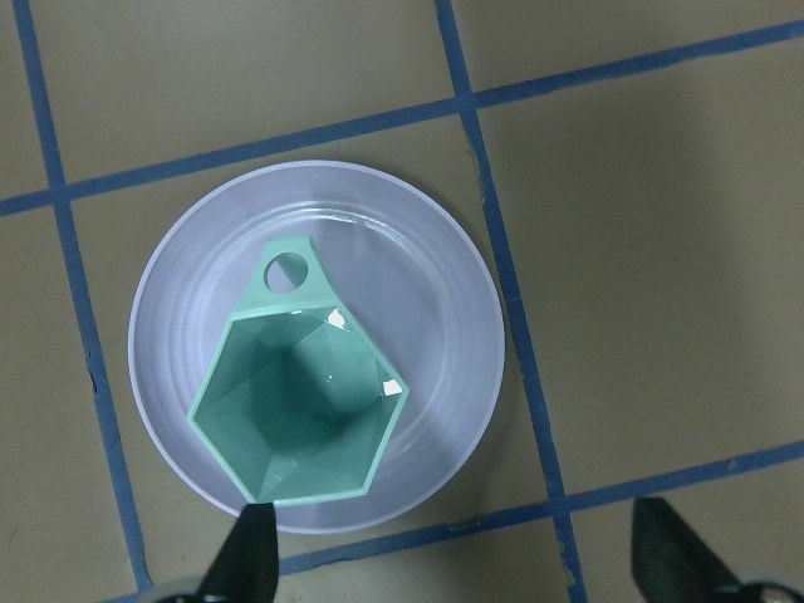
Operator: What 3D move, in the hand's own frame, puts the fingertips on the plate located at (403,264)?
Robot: left: 0.6 inches, up: 2.4 inches, forward: 6.9 inches
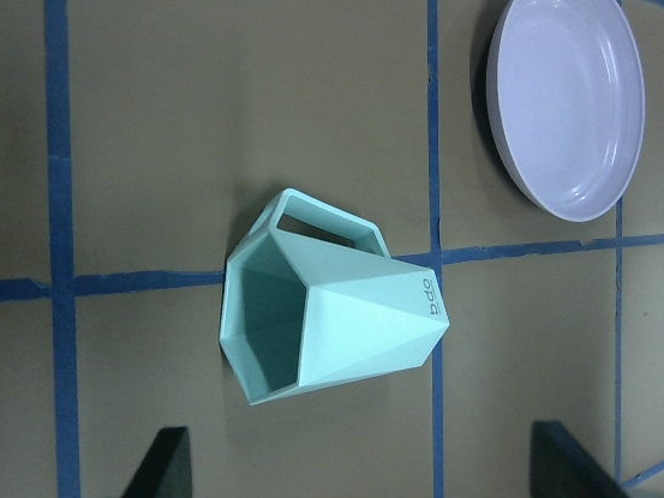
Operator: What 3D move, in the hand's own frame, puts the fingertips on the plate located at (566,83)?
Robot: right: 7.6 inches, up: 5.9 inches, forward: 12.7 inches
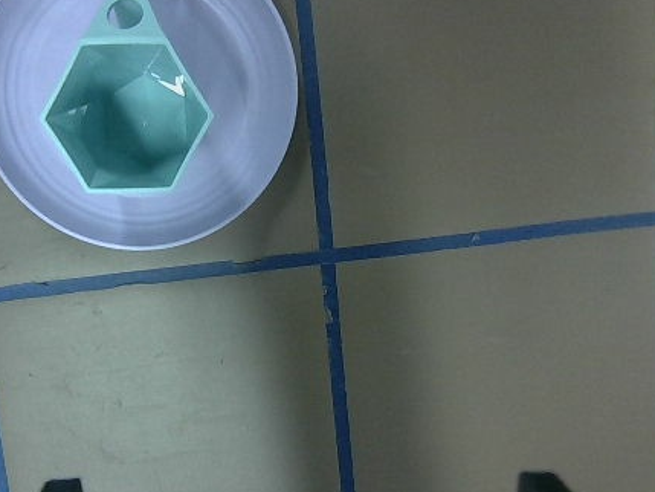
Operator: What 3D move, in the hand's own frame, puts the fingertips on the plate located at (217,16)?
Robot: left: 1.2 inches, up: 6.4 inches, forward: 12.2 inches
